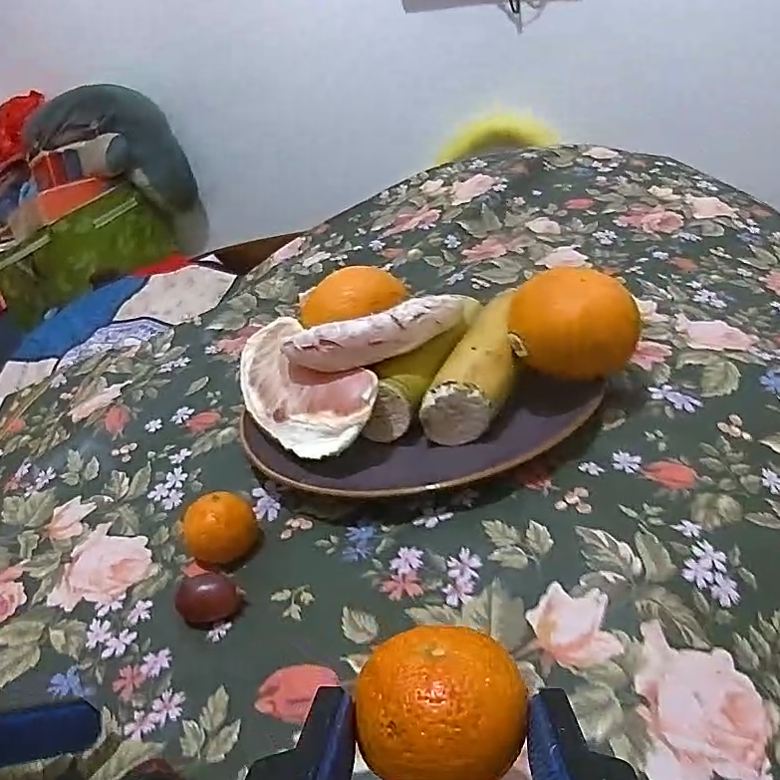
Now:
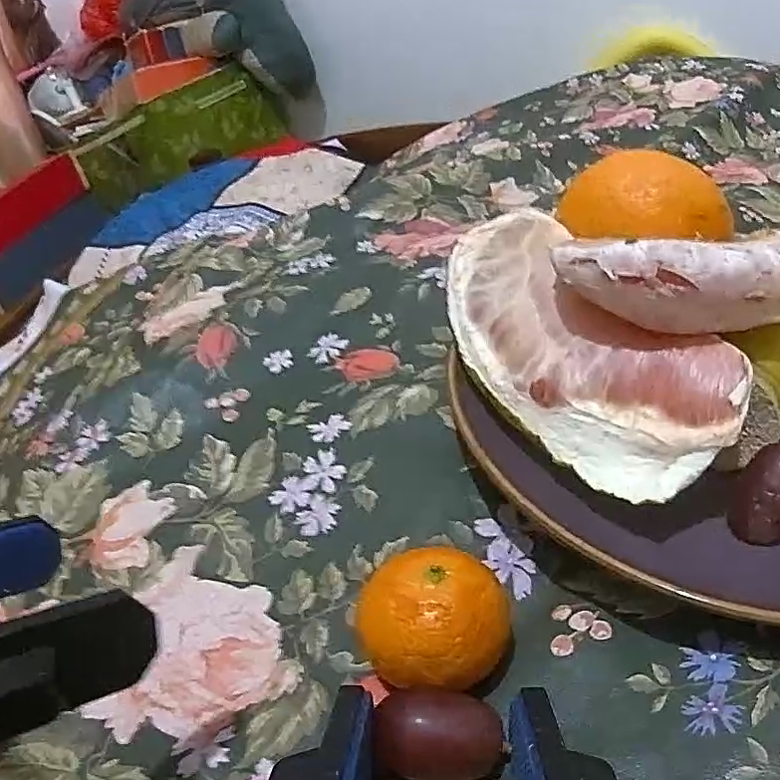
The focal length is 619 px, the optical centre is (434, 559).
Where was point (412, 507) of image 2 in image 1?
[221, 486]
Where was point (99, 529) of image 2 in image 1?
[53, 522]
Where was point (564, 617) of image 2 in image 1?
[289, 523]
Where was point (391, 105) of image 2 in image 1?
[265, 214]
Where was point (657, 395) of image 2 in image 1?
[329, 404]
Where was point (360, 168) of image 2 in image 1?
[232, 280]
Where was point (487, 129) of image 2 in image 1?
[319, 242]
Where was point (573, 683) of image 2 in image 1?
[287, 551]
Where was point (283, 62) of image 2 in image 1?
[169, 179]
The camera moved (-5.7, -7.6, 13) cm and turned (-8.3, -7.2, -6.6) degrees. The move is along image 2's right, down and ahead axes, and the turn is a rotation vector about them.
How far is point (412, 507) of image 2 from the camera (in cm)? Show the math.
Same point in image 1: (221, 486)
Lens distortion: too large to triangulate
Depth by eye ≈ 17.0 cm
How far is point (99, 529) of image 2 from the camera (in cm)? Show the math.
Same point in image 1: (53, 522)
Lens distortion: too large to triangulate
Depth by eye ≈ 17.7 cm
